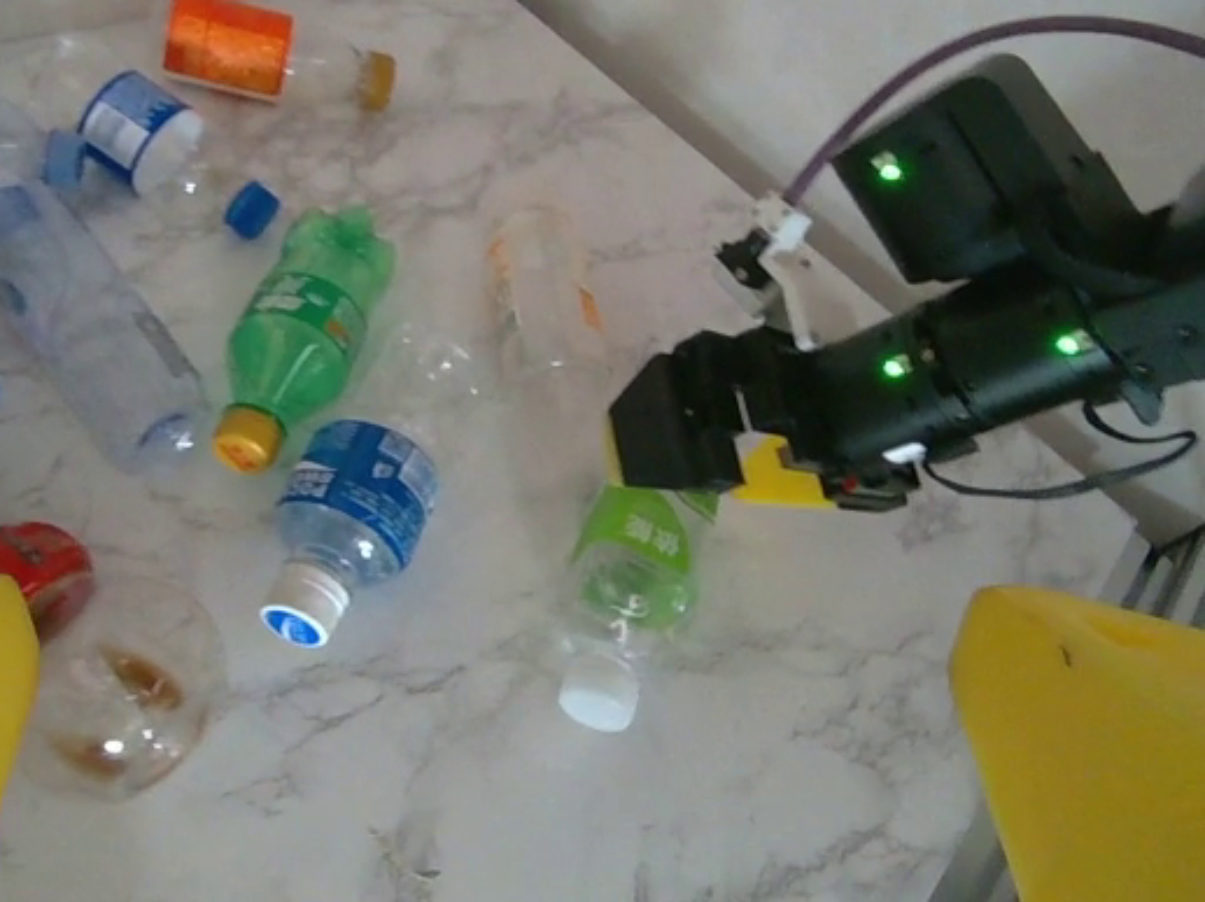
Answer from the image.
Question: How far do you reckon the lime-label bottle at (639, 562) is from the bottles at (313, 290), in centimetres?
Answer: About 20.1 centimetres, straight-line.

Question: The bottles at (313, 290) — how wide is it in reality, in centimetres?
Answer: Close to 5.9 centimetres.

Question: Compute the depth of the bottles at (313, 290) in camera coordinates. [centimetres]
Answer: Around 44.6 centimetres.

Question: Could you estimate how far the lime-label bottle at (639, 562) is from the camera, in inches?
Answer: That's 16.1 inches.

